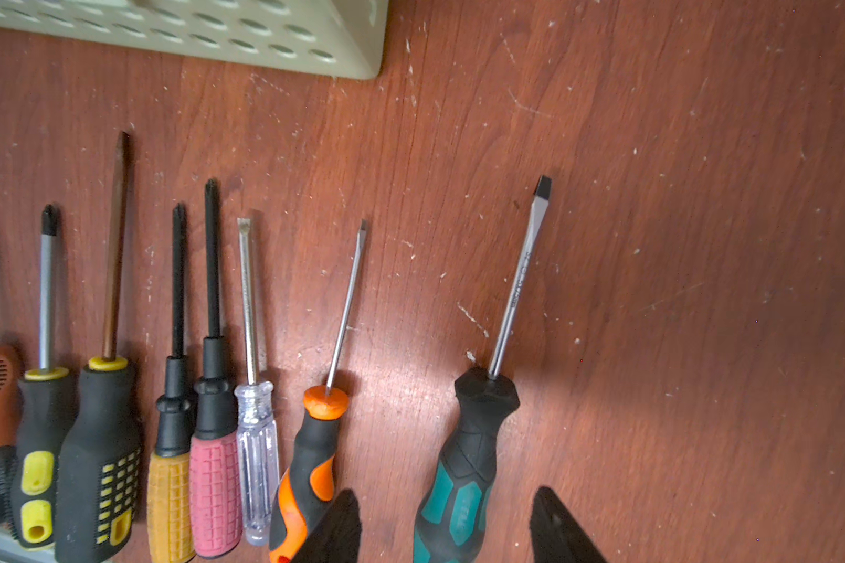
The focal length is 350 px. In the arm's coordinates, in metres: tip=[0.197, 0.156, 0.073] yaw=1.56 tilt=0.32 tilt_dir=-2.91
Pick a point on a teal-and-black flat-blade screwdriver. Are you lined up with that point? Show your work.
Teal-and-black flat-blade screwdriver: pixel (468, 474)
Going straight down, the gripper lands at: (465, 427)
Error right in the image ≈ 0.001 m
Error up in the image ≈ -0.017 m
Image right, in the arm's axes = (cos(yaw), sin(yaw)) = (cos(1.56), sin(1.56)) = (0.011, 1.000)
Image up, in the arm's axes = (-sin(yaw), cos(yaw)) = (-1.000, 0.011)
Move = error right · image right + error up · image up = 0.001 · (0.011, 1.000) + (-0.017) · (-1.000, 0.011) = (0.017, 0.001) m
Goal = tip + move = (0.197, 0.156) + (0.017, 0.001) = (0.214, 0.157) m
Distance to move = √(0.017² + 0.001²) = 0.017 m
Lined up (within 0.02 m)? 0.017 < 0.02, so yes
